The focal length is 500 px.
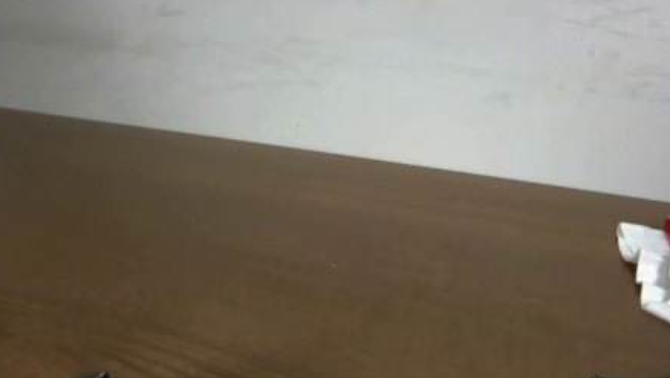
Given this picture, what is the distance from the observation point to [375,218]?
519mm

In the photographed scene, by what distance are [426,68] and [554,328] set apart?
0.34m

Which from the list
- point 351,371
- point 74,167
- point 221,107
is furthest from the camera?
point 221,107

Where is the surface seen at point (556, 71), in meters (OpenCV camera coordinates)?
(0.241, -0.128, 0.541)

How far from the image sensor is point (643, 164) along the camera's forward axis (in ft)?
1.78

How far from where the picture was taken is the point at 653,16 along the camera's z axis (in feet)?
1.60

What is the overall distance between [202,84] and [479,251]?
0.47 metres

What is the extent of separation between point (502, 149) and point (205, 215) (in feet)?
1.16

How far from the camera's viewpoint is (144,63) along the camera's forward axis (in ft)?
2.45

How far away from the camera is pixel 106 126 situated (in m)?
0.80

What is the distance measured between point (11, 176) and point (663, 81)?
0.76 m

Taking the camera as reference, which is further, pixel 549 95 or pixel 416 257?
pixel 549 95

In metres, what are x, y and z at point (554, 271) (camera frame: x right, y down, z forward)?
(0.193, 0.073, 0.428)

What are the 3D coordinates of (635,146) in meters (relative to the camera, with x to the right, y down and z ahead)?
(0.331, -0.047, 0.539)

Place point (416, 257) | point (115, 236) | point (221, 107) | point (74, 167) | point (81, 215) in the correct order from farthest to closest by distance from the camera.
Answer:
point (221, 107)
point (74, 167)
point (81, 215)
point (115, 236)
point (416, 257)

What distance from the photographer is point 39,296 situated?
40.6 cm

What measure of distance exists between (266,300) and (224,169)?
28.5 centimetres

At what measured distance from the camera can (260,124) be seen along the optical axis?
71.3 cm

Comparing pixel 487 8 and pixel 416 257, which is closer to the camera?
pixel 416 257

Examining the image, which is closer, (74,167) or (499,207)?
(499,207)

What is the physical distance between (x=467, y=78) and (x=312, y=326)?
356 mm

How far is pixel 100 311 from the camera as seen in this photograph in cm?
38.6

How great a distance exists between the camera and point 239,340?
355 mm
